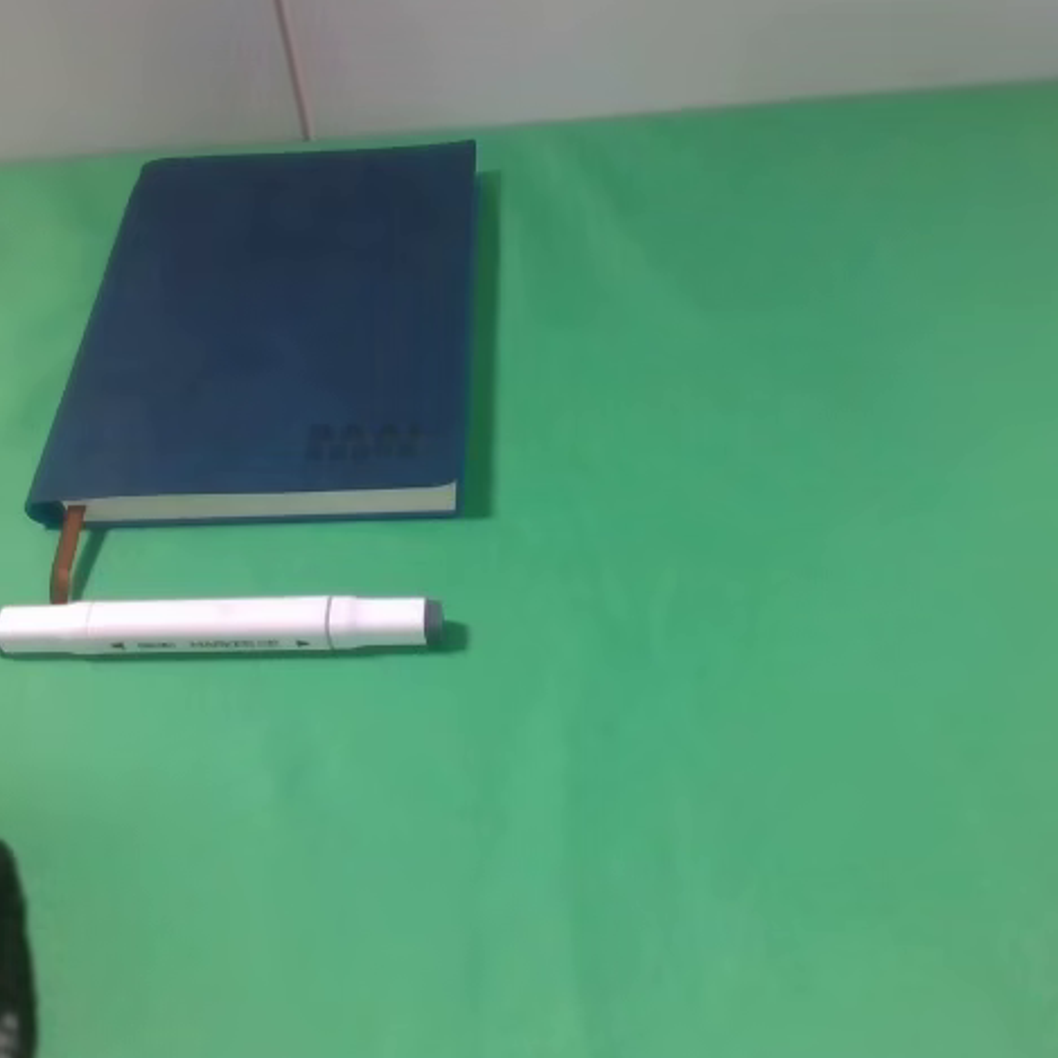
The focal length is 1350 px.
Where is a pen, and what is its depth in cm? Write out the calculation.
Position in the image: (213, 626)
Edges: (212, 600), (213, 654)
Span in pixels = √((213 - 212)² + (654 - 600)²) = 54 px
Physical span ≈ 1.8 cm
Distance from the camera = focal length · physical span / span in pixels = 1350 · 1.8 / 54 = 45.0 cm
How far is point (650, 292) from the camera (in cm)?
57.3
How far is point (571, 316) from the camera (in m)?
0.566
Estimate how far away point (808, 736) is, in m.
0.420
